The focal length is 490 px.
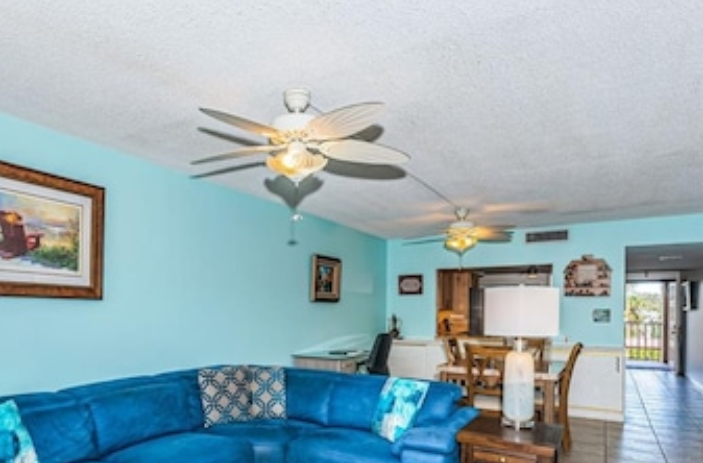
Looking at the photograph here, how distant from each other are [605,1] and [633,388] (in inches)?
325

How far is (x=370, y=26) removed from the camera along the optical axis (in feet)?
6.74

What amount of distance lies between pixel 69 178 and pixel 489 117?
8.63ft

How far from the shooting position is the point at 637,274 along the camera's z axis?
10915 millimetres

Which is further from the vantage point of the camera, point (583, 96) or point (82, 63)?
point (583, 96)

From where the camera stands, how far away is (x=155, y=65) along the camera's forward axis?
2280 mm

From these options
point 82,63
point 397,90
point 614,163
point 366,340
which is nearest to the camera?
point 82,63

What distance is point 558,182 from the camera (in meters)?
4.63

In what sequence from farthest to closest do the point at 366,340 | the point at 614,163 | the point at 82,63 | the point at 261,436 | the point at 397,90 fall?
the point at 366,340, the point at 614,163, the point at 261,436, the point at 397,90, the point at 82,63

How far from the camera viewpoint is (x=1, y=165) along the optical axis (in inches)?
104

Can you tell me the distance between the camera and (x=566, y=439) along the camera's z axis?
476cm

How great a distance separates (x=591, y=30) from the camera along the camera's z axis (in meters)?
2.20

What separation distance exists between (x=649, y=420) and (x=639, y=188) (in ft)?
10.2

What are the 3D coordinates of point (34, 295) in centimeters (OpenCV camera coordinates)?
(-195, 39, 274)

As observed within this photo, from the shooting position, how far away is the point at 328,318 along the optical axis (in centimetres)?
610

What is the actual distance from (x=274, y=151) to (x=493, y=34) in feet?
3.34

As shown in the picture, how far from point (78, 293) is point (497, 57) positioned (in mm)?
2743

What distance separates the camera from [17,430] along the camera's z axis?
86.7 inches

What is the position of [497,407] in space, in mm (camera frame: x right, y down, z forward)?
(1792, 2292, 6292)

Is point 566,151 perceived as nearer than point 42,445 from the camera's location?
No

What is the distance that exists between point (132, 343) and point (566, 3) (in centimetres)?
321

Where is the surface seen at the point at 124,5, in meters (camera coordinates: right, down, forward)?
(-0.85, -0.81, 1.83)

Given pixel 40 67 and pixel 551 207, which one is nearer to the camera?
pixel 40 67
